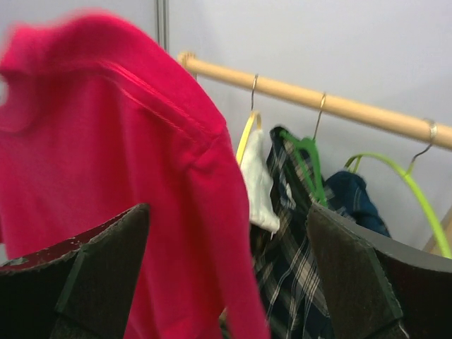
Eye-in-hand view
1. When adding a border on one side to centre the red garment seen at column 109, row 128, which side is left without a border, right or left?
Right
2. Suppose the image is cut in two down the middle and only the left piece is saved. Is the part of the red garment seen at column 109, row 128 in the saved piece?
Yes
